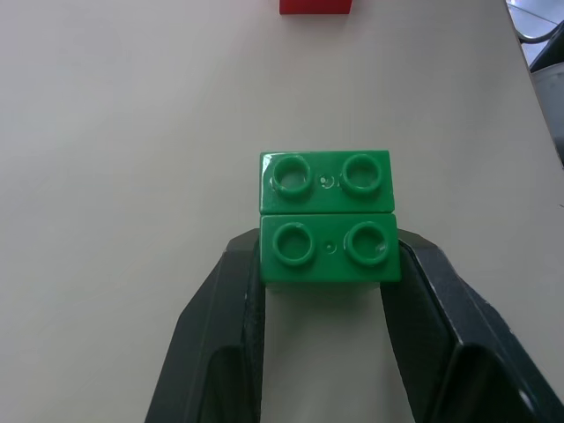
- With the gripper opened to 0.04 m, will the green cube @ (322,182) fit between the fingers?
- yep
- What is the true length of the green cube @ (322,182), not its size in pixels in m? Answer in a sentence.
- Along its longest axis, the green cube @ (322,182) measures 0.033 m.
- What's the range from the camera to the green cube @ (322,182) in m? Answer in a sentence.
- From the lens, the green cube @ (322,182) is about 0.088 m away.
